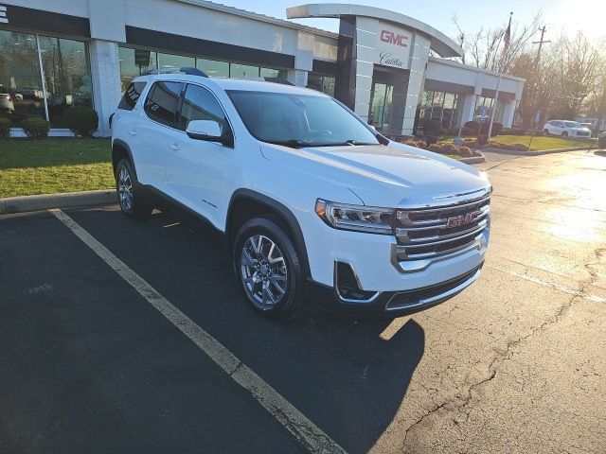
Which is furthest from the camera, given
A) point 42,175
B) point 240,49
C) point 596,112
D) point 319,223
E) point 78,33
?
point 596,112

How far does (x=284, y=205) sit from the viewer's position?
314cm

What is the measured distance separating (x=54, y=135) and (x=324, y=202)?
43.2 feet

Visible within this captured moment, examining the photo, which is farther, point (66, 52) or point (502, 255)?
point (66, 52)

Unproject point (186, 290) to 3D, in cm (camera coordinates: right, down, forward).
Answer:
(-113, 62, 403)

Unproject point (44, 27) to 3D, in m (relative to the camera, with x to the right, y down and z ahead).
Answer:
(-7.38, -5.70, 11.96)

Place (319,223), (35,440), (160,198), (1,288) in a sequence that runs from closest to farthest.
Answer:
(35,440)
(319,223)
(1,288)
(160,198)

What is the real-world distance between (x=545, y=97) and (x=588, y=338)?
55807mm

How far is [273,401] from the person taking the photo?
8.71 ft

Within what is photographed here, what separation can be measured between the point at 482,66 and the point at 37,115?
61.5m

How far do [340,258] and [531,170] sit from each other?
15144 mm

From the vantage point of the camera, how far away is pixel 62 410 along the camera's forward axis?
2.45 metres

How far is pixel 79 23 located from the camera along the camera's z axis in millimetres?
12477

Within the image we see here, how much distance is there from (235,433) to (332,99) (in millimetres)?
3859

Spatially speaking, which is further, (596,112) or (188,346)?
(596,112)

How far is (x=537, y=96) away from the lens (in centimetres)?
4903

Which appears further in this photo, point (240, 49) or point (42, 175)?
point (240, 49)

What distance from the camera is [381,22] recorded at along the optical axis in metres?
20.1

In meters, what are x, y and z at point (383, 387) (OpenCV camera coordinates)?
(0.56, 1.10, 2.88)

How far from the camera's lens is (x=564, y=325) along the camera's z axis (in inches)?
152

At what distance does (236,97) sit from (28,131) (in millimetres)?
10284

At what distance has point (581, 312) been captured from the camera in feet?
13.6

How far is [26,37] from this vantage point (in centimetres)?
1226
